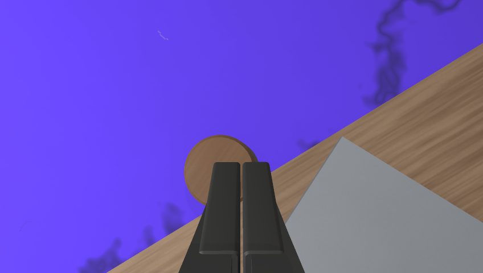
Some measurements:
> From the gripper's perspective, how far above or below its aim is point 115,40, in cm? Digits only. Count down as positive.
-4.0
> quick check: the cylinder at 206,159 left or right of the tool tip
left
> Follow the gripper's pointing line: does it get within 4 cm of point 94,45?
No
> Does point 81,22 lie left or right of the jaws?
left
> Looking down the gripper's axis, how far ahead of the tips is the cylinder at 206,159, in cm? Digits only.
1.2
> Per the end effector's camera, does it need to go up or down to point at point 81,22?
up
